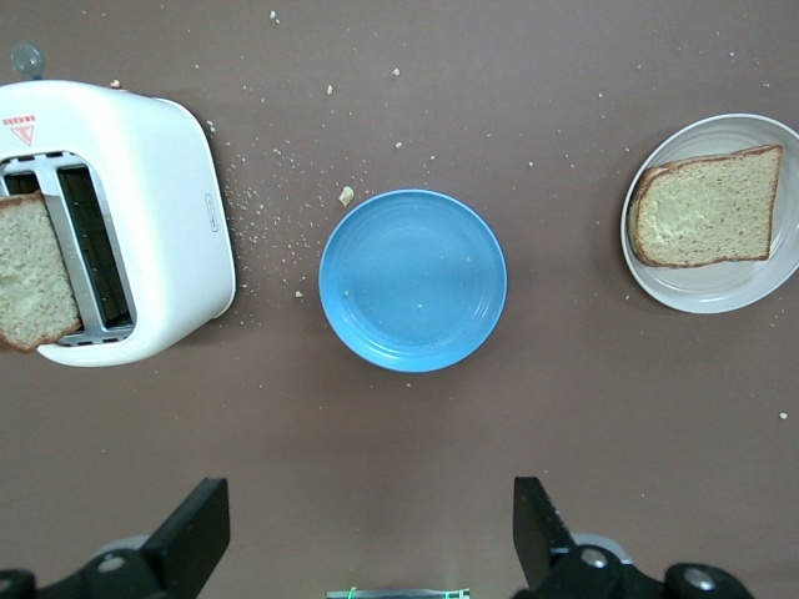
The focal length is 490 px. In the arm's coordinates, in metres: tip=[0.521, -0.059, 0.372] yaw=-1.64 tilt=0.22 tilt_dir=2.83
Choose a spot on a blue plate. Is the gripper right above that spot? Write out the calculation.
Blue plate: at (412, 271)
Where the gripper would land: (411, 259)
Gap right in the image: about 0.001 m
Gap up in the image: about -0.014 m
Image right, in the arm's axes = (cos(yaw), sin(yaw)) = (cos(-1.64), sin(-1.64)) = (-0.069, -0.998)
Image up, in the arm's axes = (-sin(yaw), cos(yaw)) = (0.998, -0.069)
Move = gap right * image right + gap up * image up = 0.001 * (-0.069, -0.998) + (-0.014) * (0.998, -0.069) = (-0.014, 0.000) m
Target = tip + move = (0.521, -0.059) + (-0.014, 0.000) = (0.507, -0.059) m
Distance to move = sqrt((-0.014)^2 + 0.000^2) = 0.014 m
Lined up (within 0.02 m)? 0.014 < 0.02, so yes
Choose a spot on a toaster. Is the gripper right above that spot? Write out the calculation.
Toaster: at (117, 161)
Where the gripper would land: (411, 259)
Gap right in the image: about -0.211 m
Gap up in the image: about 0.109 m
Image right, in the arm's axes = (cos(yaw), sin(yaw)) = (cos(-1.64), sin(-1.64)) = (-0.069, -0.998)
Image up, in the arm's axes = (-sin(yaw), cos(yaw)) = (0.998, -0.069)
Move = gap right * image right + gap up * image up = -0.211 * (-0.069, -0.998) + 0.109 * (0.998, -0.069) = (0.123, 0.203) m
Target = tip + move = (0.521, -0.059) + (0.123, 0.203) = (0.644, 0.144) m
Distance to move = sqrt(0.123^2 + 0.203^2) = 0.237 m
Lined up (within 0.02 m)? 0.237 >= 0.02, so no
